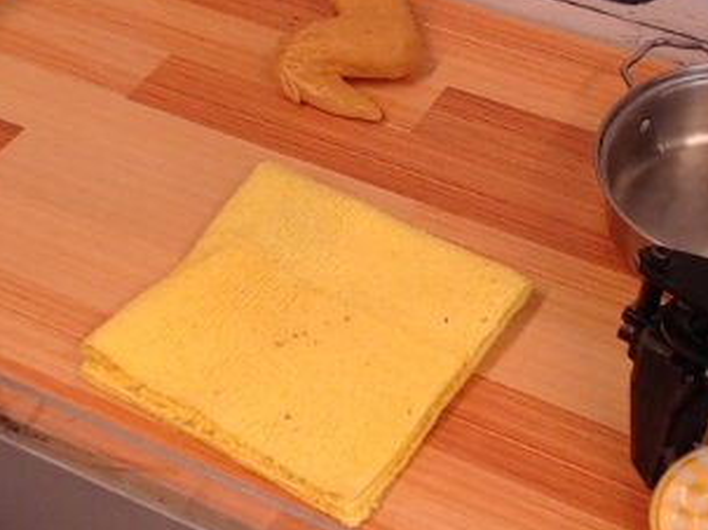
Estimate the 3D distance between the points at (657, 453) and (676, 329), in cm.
3.9
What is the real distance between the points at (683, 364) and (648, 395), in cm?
1.7
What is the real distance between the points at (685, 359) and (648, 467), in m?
0.04
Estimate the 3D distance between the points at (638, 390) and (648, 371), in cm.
0.8
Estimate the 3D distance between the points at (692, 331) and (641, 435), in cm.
3.7
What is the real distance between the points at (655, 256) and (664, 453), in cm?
5.8
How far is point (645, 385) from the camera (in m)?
0.39
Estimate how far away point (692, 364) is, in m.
0.38
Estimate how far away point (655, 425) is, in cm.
39.5
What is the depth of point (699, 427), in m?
0.42
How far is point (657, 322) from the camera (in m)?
0.39
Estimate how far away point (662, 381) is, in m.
0.39
